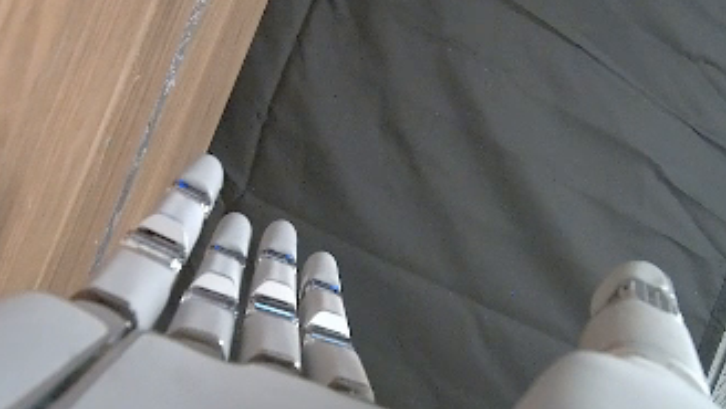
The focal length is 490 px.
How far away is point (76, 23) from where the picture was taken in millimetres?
213

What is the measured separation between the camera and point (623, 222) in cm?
79.1

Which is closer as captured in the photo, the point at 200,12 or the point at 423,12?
the point at 200,12

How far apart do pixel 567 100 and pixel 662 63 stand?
6.89 inches

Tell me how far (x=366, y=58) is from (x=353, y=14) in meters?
0.058

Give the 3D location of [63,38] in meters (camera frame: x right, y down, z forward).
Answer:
(-0.129, -0.065, 0.208)

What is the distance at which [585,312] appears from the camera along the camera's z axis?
0.776 metres

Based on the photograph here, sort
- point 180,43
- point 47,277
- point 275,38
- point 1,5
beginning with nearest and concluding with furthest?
point 1,5
point 47,277
point 180,43
point 275,38

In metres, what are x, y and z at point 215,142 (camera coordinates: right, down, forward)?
(-0.199, -0.075, 0.655)

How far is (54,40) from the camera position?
7.98 inches

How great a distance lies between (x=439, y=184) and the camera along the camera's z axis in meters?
0.726

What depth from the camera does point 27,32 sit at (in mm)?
184

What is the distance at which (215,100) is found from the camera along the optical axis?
533 mm

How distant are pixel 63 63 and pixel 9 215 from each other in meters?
0.068

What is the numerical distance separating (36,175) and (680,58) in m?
0.904

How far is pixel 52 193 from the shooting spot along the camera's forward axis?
0.245m

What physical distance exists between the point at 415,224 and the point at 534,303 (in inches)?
8.67

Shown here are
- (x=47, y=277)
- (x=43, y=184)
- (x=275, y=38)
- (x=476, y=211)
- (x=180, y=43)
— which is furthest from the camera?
(x=476, y=211)

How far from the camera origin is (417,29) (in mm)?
722

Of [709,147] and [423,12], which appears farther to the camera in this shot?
[709,147]

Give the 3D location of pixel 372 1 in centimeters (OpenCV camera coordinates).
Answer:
(1.1, -25.9, 70.8)

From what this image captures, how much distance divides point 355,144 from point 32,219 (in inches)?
19.58

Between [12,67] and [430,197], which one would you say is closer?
[12,67]
